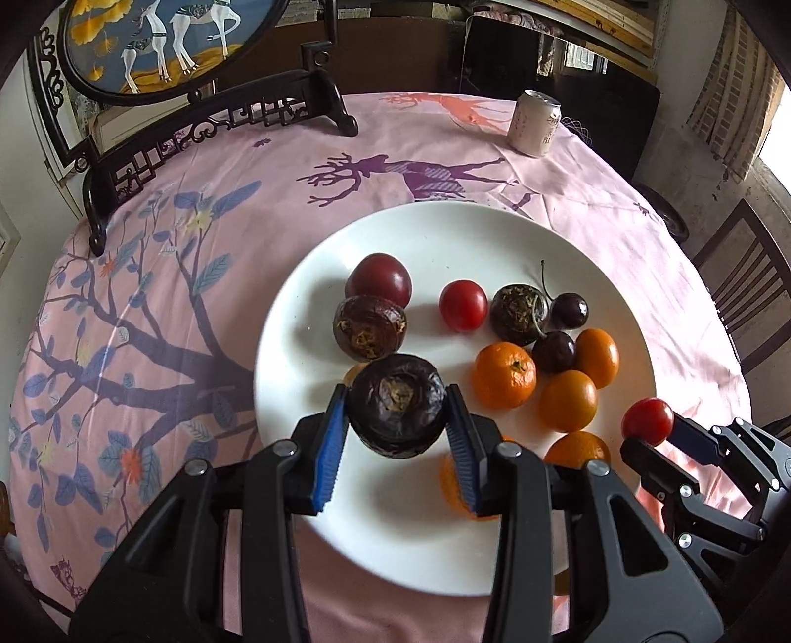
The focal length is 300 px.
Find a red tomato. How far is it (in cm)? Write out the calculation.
Position in the image: (462, 305)
Opposite edges: (463, 279), (463, 333)
Apparent size = 333 − 279 = 54 px
Real size ≈ 3.2 cm
Depth = focal length × real size / apparent size = 300 × 3.2 / 54 = 17.8 cm
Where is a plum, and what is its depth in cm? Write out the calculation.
Position in the image: (379, 279)
Opposite edges: (352, 272), (411, 284)
Apparent size = √((411 − 352)² + (284 − 272)²) = 60 px
Real size ≈ 3.6 cm
Depth = focal length × real size / apparent size = 300 × 3.6 / 60 = 18.0 cm
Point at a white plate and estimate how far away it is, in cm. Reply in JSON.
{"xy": [424, 238], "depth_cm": 22.2}
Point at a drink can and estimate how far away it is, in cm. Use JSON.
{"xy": [537, 123], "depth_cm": 31.1}
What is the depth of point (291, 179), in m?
0.284
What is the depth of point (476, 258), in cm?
22.6
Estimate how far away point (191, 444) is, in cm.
14.8
